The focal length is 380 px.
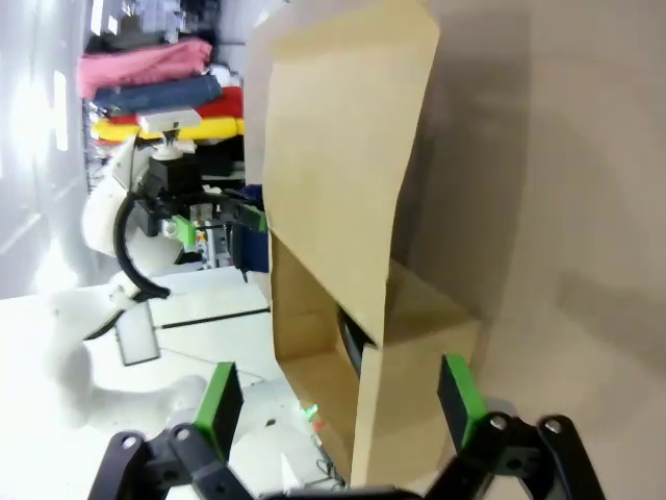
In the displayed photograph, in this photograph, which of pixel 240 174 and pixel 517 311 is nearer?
pixel 517 311

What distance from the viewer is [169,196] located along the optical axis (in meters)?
0.431

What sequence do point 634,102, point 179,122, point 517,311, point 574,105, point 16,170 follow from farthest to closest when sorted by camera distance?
point 16,170 > point 179,122 > point 517,311 > point 574,105 > point 634,102

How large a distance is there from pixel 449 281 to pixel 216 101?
1672mm

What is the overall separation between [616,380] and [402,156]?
0.168 meters

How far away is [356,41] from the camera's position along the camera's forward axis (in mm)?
217

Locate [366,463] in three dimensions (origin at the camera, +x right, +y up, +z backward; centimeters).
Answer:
(2.5, -15.8, -26.2)

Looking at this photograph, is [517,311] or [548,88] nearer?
[548,88]

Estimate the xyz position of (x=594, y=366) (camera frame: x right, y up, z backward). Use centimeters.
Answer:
(14.5, -6.0, -16.8)

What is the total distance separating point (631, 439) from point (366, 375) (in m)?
0.171

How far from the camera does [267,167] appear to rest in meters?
0.382

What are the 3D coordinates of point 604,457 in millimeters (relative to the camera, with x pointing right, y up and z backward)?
(158, -117, -157)

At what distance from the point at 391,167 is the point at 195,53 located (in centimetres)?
181.4

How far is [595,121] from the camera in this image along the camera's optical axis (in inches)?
5.93

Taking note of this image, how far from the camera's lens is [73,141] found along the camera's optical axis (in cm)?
434.2

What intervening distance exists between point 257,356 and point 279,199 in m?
0.864

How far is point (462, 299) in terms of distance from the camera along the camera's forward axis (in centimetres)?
26.8

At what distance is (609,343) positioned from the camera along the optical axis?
0.524ft

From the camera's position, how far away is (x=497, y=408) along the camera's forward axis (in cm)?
10.4

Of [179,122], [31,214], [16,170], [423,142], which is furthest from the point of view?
[31,214]

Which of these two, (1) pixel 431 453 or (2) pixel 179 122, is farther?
(2) pixel 179 122

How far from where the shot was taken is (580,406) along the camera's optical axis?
177 mm

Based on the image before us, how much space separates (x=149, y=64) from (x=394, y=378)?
1856 millimetres
